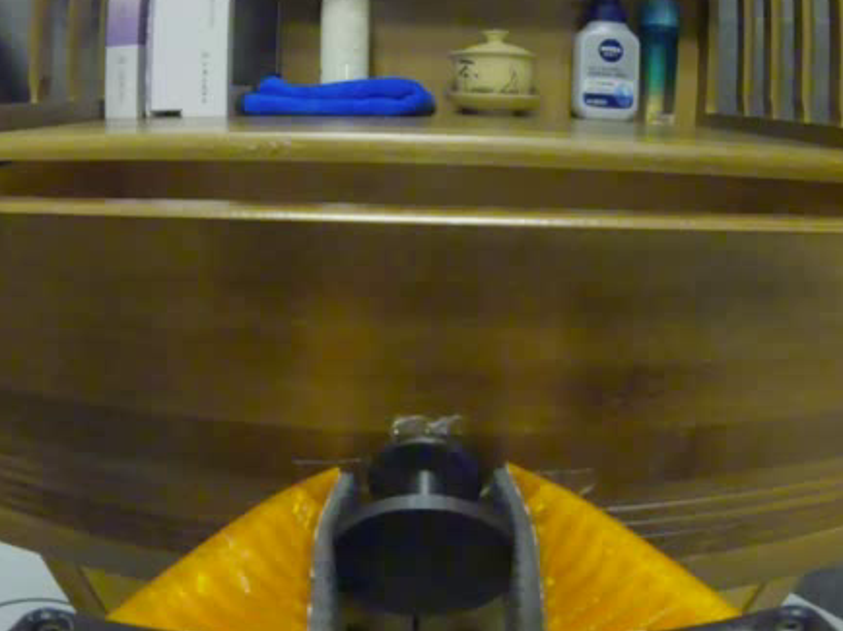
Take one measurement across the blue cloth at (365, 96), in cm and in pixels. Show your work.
Actual span ≈ 13.8 cm
Opposite edges: (245, 96), (430, 96)
Span in pixels = 430 - 245 = 185 px
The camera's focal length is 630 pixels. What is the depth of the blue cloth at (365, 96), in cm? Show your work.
Depth = focal length × actual span / span in pixels = 630 × 13.8 / 185 = 47.0 cm
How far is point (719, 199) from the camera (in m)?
0.282
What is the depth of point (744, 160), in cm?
25.1
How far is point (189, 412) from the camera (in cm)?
13.6
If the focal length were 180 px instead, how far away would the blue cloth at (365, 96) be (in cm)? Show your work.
Depth = focal length × actual span / span in pixels = 180 × 13.8 / 185 = 13.4 cm
